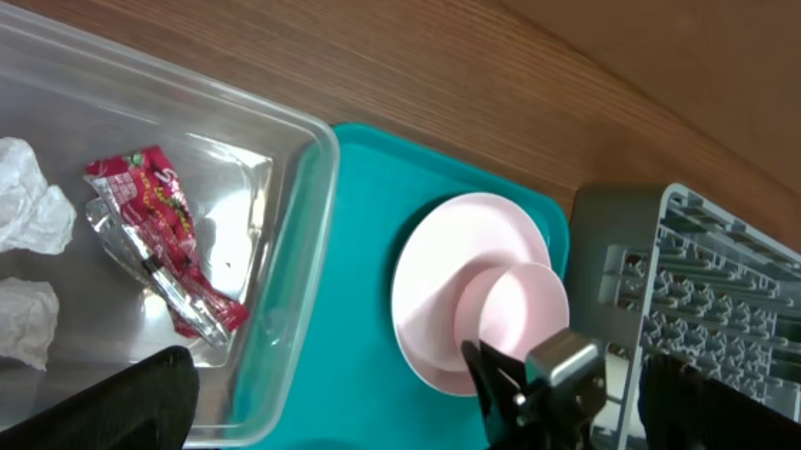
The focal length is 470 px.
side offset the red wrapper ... left by 17.5 centimeters
